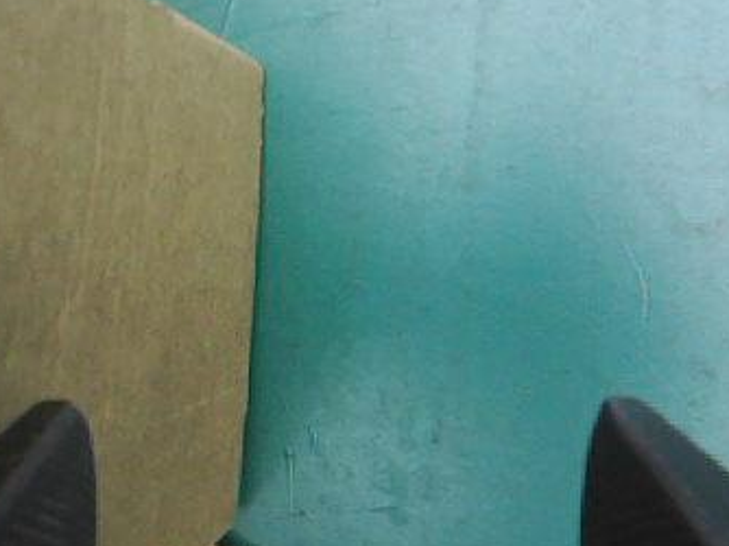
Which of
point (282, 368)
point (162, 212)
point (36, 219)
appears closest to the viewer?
point (36, 219)

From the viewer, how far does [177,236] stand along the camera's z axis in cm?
18.9

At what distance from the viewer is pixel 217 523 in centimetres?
23.5

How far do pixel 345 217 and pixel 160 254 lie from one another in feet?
0.21

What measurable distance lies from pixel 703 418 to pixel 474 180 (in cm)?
6.7

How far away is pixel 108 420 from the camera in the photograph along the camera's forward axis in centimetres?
16.7

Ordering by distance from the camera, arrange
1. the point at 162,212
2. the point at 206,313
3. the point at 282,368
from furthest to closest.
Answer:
the point at 282,368, the point at 206,313, the point at 162,212

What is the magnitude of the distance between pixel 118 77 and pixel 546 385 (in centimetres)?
11.8

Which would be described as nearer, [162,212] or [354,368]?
[162,212]

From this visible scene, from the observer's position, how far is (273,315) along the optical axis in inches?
9.42

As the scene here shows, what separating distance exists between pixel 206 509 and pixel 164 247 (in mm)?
67

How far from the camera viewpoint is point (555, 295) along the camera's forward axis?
230 millimetres

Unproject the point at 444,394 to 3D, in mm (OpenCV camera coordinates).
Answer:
(17, 26, 235)

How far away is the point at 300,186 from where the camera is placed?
0.774 ft

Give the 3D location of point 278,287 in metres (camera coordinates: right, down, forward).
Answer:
(-0.019, 0.003, 0.239)

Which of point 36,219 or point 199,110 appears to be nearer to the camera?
point 36,219

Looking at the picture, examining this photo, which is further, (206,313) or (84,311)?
(206,313)

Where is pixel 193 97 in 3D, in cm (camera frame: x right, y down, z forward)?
(-3.1, -3.1, 19.0)

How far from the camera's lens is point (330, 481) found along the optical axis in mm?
240

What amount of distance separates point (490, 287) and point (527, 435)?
32 mm

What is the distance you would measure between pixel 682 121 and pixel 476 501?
0.297ft

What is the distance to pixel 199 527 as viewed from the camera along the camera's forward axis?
8.81 inches

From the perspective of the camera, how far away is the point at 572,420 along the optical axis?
0.23 m
